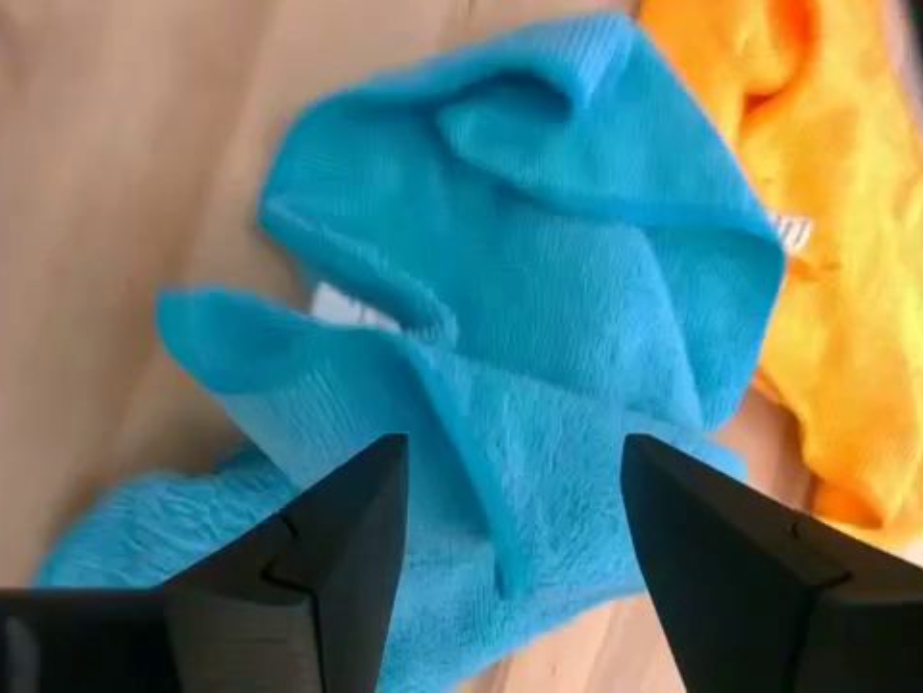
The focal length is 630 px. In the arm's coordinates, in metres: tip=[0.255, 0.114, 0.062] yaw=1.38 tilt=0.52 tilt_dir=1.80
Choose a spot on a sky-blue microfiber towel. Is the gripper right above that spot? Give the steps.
Sky-blue microfiber towel: at (506, 191)
Going straight down, the gripper lands at: (378, 377)
Error right in the image ≈ 0.035 m
Error up in the image ≈ 0.052 m
Image right, in the arm's axes = (cos(yaw), sin(yaw)) = (cos(1.38), sin(1.38)) = (0.190, 0.982)
Image up, in the arm's axes = (-sin(yaw), cos(yaw)) = (-0.982, 0.190)
Move = error right × image right + error up × image up = 0.035 × (0.190, 0.982) + 0.052 × (-0.982, 0.190) = (-0.044, 0.044) m
New position = tip + move = (0.255, 0.114) + (-0.044, 0.044) = (0.211, 0.158) m
Distance to move = √((-0.044)² + 0.044²) = 0.062 m
Lined up (within 0.02 m)? 0.062 ≥ 0.02, so no
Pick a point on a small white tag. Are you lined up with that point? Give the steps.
Small white tag: at (337, 308)
Going straight down, the gripper lands at: (378, 377)
Error right in the image ≈ -0.012 m
Error up in the image ≈ 0.019 m
Image right, in the arm's axes = (cos(yaw), sin(yaw)) = (cos(1.38), sin(1.38)) = (0.190, 0.982)
Image up, in the arm's axes = (-sin(yaw), cos(yaw)) = (-0.982, 0.190)
Move = error right × image right + error up × image up = -0.012 × (0.190, 0.982) + 0.019 × (-0.982, 0.190) = (-0.021, -0.008) m
New position = tip + move = (0.255, 0.114) + (-0.021, -0.008) = (0.234, 0.106) m
Distance to move = √((-0.021)² + (-0.008)²) = 0.022 m
Lined up (within 0.02 m)? 0.022 ≥ 0.02, so no
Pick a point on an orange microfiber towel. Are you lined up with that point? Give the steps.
Orange microfiber towel: at (785, 66)
Going straight down, the gripper lands at: (378, 377)
Error right in the image ≈ 0.142 m
Error up in the image ≈ 0.099 m
Image right, in the arm's axes = (cos(yaw), sin(yaw)) = (cos(1.38), sin(1.38)) = (0.190, 0.982)
Image up, in the arm's axes = (-sin(yaw), cos(yaw)) = (-0.982, 0.190)
Move = error right × image right + error up × image up = 0.142 × (0.190, 0.982) + 0.099 × (-0.982, 0.190) = (-0.070, 0.158) m
New position = tip + move = (0.255, 0.114) + (-0.070, 0.158) = (0.185, 0.272) m
Distance to move = √((-0.070)² + 0.158²) = 0.173 m
Lined up (within 0.02 m)? 0.173 ≥ 0.02, so no
